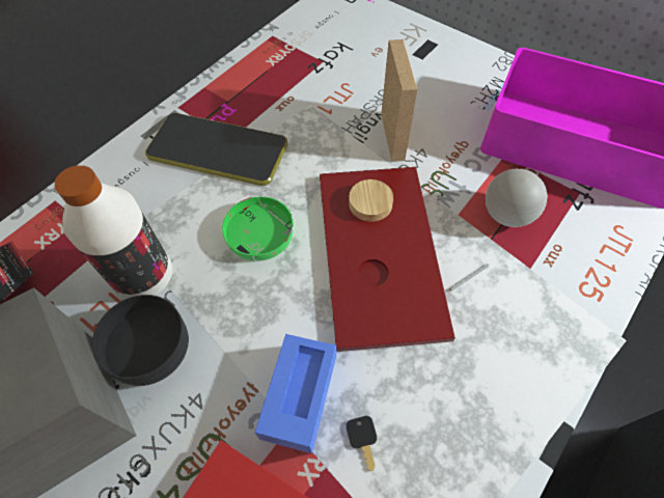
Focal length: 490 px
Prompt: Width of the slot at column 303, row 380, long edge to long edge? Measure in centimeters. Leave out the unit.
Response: 2

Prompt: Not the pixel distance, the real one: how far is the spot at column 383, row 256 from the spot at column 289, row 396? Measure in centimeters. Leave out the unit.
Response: 17

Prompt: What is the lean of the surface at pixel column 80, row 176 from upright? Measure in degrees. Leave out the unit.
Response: 90

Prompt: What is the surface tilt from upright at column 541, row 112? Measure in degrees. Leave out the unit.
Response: 90

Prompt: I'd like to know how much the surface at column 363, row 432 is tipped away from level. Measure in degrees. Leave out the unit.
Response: 0

